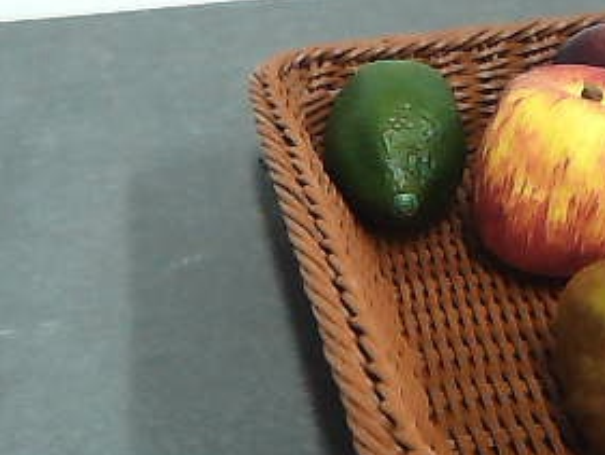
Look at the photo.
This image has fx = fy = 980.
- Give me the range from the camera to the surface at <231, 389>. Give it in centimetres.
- 33.0cm
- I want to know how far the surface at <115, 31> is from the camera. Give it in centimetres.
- 67.7cm
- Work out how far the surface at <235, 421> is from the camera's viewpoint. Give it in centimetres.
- 31.6cm
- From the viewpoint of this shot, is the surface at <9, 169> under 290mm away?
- no
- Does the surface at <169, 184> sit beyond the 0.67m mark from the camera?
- no
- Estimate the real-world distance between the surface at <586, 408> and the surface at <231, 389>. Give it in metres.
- 0.118m
